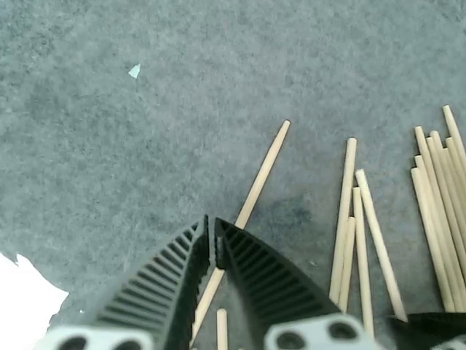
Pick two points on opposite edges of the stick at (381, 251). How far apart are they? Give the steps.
Actual span ≈ 10.1 cm
Edges: (358, 170), (402, 320)
Span in pixels = sqrt((402 - 358)^2 + (320 - 170)^2) = 156 px
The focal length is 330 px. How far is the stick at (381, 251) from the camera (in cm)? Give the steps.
Distance = focal length * actual span / span in pixels = 330 * 10.1 / 156 = 21.4 cm
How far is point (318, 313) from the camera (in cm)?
8.1
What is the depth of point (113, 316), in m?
0.081
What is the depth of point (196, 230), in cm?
11.7
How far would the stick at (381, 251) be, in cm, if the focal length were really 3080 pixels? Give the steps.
Distance = focal length * actual span / span in pixels = 3080 * 10.1 / 156 = 199.4 cm
